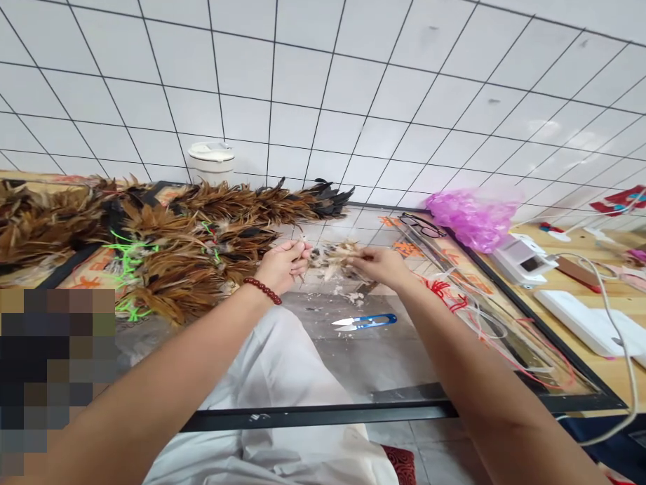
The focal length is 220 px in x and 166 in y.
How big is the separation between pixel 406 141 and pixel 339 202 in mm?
239

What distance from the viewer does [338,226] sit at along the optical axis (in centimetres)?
79.5

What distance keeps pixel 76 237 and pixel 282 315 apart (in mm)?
406

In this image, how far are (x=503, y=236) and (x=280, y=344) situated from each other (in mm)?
583

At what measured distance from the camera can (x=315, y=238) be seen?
84.3cm

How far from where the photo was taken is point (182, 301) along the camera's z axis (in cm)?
28.1

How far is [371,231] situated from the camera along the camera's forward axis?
2.649 ft

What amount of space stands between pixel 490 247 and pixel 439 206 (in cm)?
19.4

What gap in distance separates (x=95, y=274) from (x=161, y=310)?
0.193 m

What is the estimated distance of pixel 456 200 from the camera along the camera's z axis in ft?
2.214

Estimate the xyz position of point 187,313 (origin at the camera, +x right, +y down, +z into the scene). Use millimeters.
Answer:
(-180, 124, 277)

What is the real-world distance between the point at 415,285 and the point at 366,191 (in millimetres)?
431

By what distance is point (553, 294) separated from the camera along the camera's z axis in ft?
1.621

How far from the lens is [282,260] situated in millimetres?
315

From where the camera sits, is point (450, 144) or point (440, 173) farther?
point (440, 173)

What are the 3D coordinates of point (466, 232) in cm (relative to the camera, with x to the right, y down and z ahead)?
(35.8, -3.3, 59.4)

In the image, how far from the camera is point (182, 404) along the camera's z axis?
0.177 meters

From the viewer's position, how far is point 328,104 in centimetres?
45.5

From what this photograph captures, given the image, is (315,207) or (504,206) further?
(504,206)

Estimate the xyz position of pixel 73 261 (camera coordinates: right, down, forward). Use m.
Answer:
(-0.401, 0.040, 0.322)

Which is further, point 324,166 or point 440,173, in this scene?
point 440,173
